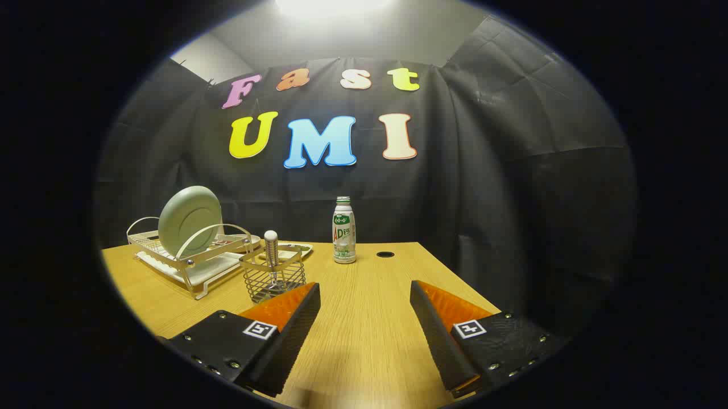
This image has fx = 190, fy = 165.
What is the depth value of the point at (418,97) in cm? 83.5 centimeters
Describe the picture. A two-fingered gripper faces a wooden table with a plate in a dish rack, a wire basket and a bottle, in front of a black curtain with colourful letters reading "Fast UMI".
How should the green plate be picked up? Grip its rim and lift upward
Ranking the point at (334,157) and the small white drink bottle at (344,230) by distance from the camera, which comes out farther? the point at (334,157)
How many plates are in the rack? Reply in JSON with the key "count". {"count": 1}
